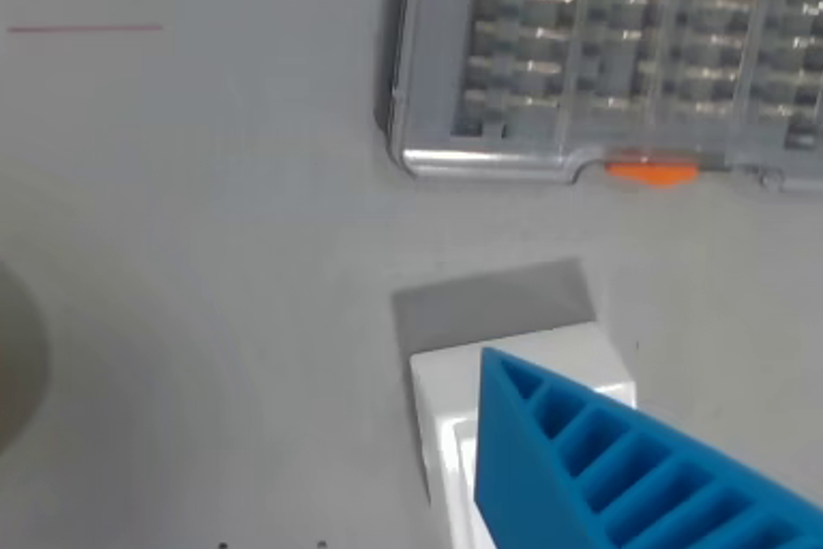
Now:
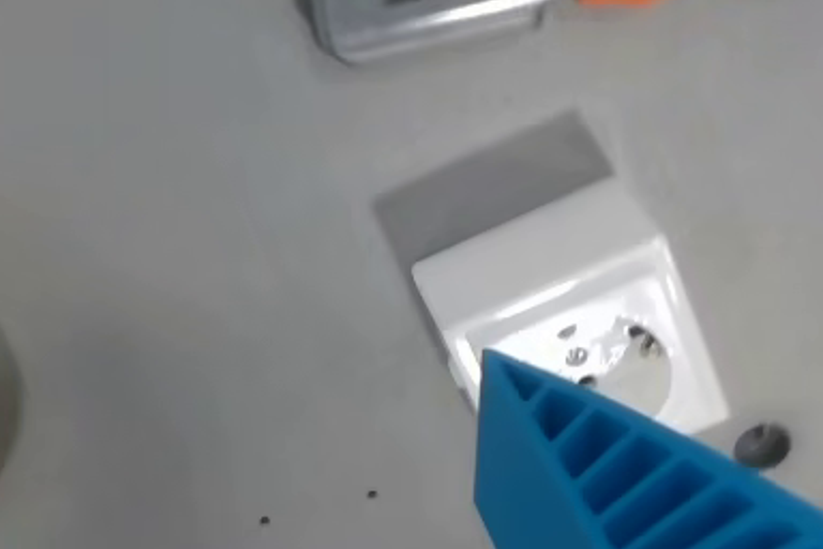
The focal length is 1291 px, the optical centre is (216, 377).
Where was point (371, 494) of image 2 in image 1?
[322, 544]
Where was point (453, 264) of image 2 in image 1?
[447, 362]
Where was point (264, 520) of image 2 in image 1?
[222, 545]
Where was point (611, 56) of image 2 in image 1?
[619, 222]
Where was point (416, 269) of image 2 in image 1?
[414, 359]
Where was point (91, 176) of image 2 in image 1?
[159, 211]
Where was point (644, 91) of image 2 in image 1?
[638, 257]
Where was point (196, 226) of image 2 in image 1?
[237, 275]
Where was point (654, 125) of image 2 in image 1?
[639, 288]
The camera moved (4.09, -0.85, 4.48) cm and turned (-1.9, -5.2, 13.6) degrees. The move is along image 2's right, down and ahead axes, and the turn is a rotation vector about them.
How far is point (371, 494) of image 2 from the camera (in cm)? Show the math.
In image 1: (322, 544)
Lens distortion: small
Without the rotation = (322, 544) rotated by (1.9, 5.2, -13.6) degrees = (471, 459)
Parallax in x = 471 − 371 = 100 px
Pixels from centre = 471 − 216 = 255 px
Depth = (focal length × move right − pixels from centre × move ahead) ÷ parallax = (1291 × 4.09 − 255 × 4.48) ÷ 100 = (5280.19 − 1142.4) ÷ 100 = 4137.79 ÷ 100 = 41.4 cm
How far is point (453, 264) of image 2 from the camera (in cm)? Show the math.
In image 1: (447, 362)
Lens distortion: small
Without the rotation = (447, 362) rotated by (1.9, 5.2, -13.6) degrees = (554, 250)
Parallax in x = 554 − 453 = 101 px
Pixels from centre = 554 − 216 = 338 px
Depth = (focal length × move right − pixels from centre × move ahead) ÷ parallax = (1291 × 4.09 − 338 × 4.48) ÷ 101 = (5280.19 − 1514.24) ÷ 101 = 3765.95 ÷ 101 = 37.3 cm
